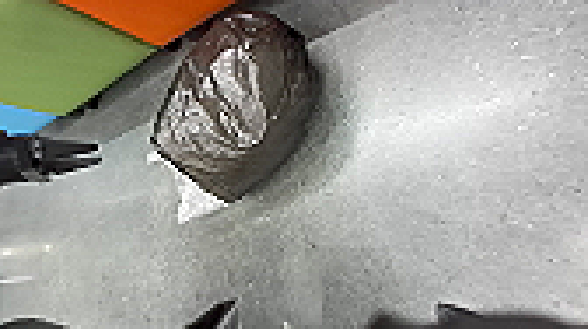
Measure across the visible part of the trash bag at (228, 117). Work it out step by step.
Real size ~ 31.4 cm
Opposite edges: (186, 174), (293, 31)
Size in pixels = sqrt((293 - 186)**2 + (174 - 31)**2) = 179 px
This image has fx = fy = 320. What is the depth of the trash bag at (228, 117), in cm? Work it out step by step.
Distance from the camera = focal length * real size / size in pixels = 320 * 31.4 / 179 = 56.1 cm
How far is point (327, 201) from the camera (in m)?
0.630
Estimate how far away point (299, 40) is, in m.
0.569
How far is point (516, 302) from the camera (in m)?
0.446
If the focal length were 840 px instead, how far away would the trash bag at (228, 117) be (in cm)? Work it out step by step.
Distance from the camera = focal length * real size / size in pixels = 840 * 31.4 / 179 = 147.4 cm
